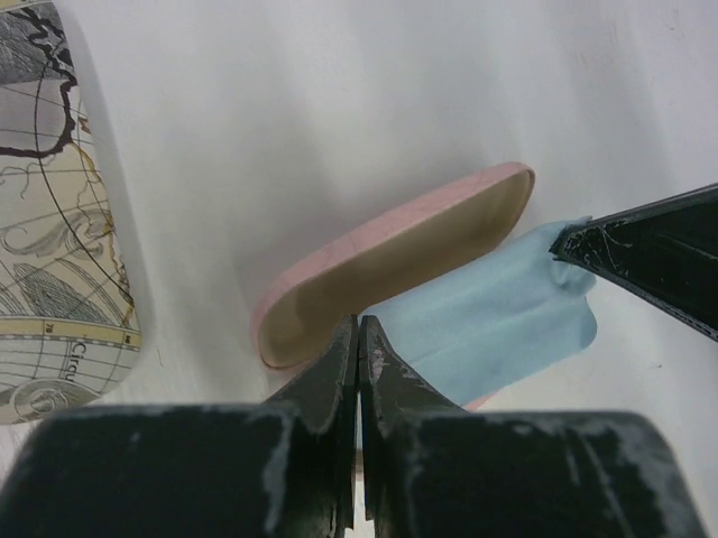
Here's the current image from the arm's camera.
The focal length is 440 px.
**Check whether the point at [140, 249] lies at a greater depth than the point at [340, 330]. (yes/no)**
Yes

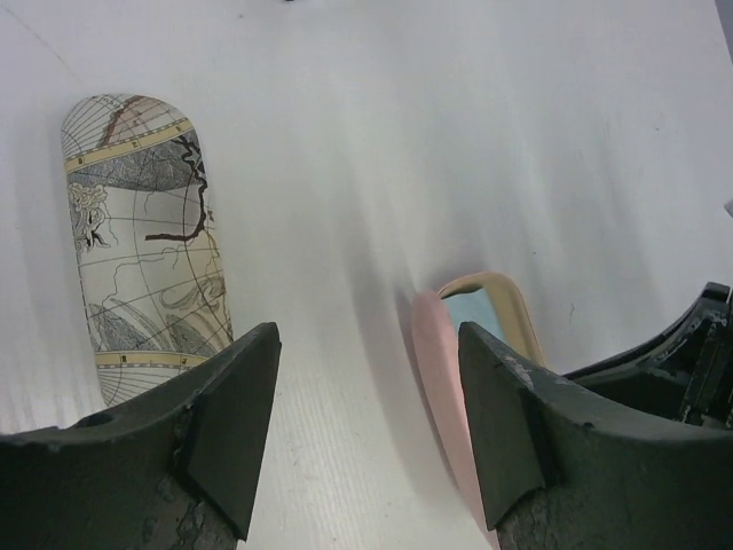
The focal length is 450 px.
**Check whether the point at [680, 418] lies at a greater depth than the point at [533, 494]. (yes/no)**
Yes

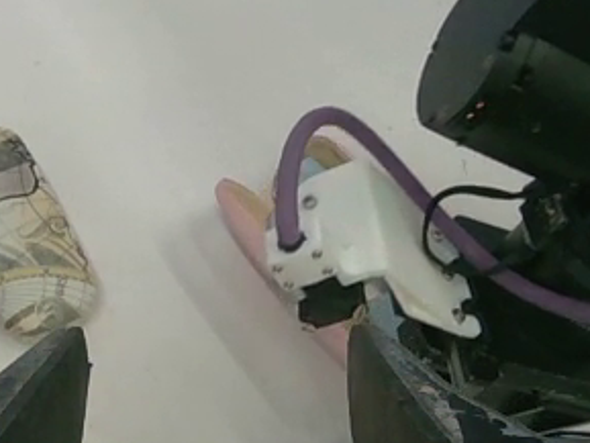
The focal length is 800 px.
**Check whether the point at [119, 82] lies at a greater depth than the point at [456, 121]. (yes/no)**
Yes

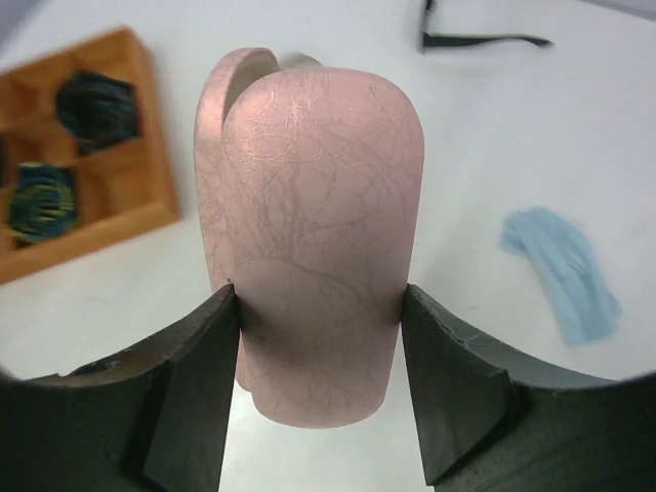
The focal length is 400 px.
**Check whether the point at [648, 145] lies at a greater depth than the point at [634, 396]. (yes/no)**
Yes

